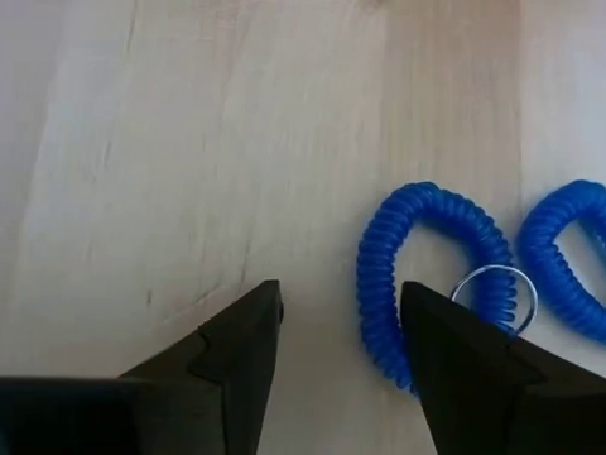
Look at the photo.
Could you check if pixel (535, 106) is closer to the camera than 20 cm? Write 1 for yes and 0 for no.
1

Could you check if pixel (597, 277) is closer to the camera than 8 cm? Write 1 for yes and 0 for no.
0

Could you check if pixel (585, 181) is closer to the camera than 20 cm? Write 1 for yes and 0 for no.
1

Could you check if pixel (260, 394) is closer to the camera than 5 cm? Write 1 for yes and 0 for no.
0

